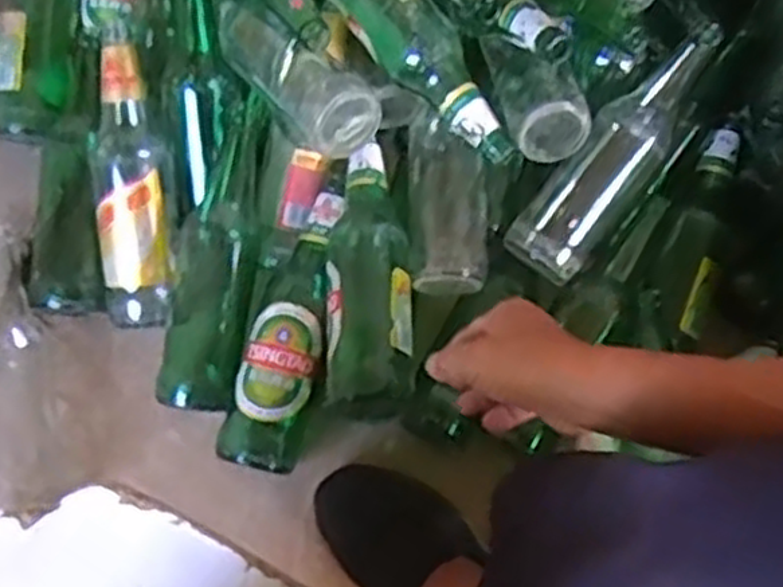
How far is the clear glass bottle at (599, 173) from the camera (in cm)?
83.2
